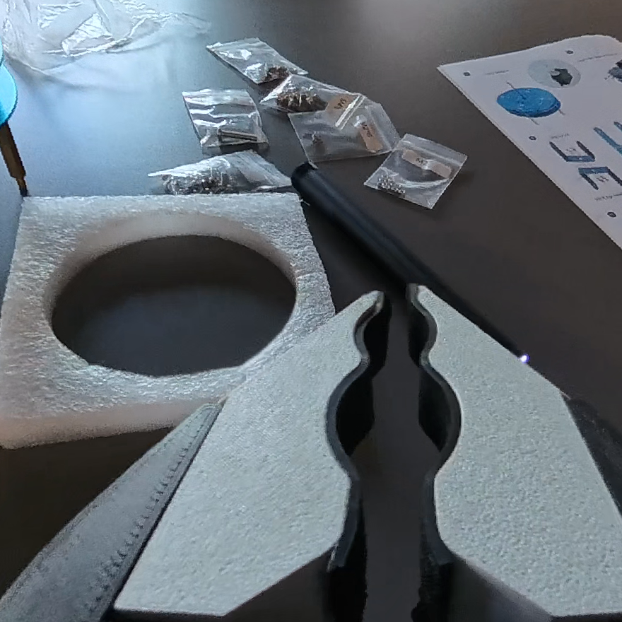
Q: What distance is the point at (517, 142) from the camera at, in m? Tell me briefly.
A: The distance between the lens and the point at (517, 142) is 0.367 m.
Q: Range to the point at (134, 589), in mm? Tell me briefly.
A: The distance between the lens and the point at (134, 589) is 70 mm.
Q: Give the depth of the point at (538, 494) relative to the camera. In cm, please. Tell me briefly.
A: From where the picture was taken, the point at (538, 494) is about 7.3 cm away.
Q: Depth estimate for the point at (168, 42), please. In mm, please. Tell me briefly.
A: From where the picture was taken, the point at (168, 42) is about 416 mm away.
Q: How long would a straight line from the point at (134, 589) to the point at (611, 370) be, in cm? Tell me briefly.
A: Straight-line distance, the point at (134, 589) to the point at (611, 370): 22.8 cm.
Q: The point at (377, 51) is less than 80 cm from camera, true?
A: Yes
